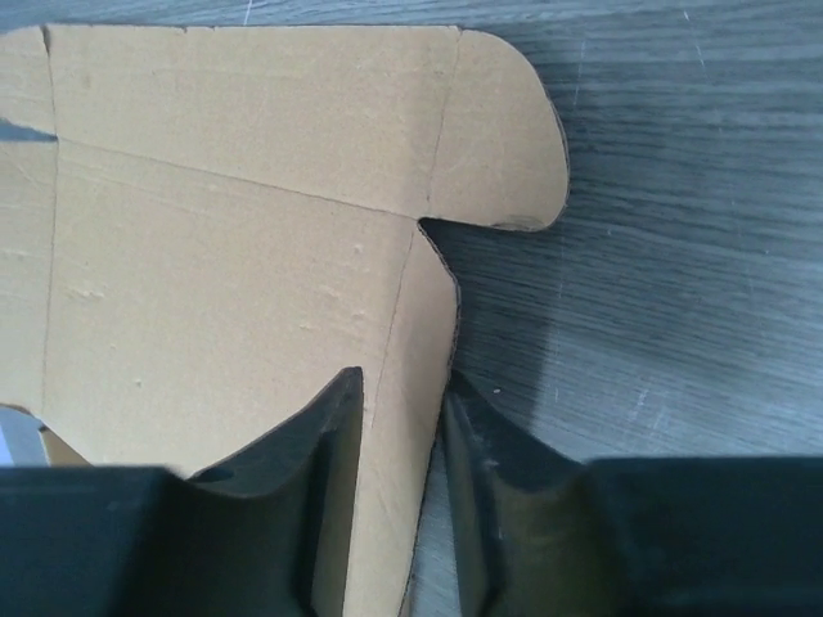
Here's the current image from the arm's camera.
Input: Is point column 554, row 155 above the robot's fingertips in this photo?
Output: Yes.
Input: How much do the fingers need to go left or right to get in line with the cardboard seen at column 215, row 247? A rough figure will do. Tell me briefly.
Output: Roughly 84 mm left.
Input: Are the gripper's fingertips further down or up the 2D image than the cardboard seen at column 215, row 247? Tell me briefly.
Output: In the 2D image, the gripper's fingertips appear further down.
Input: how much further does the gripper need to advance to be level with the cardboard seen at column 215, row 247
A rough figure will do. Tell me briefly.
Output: 89 mm more.
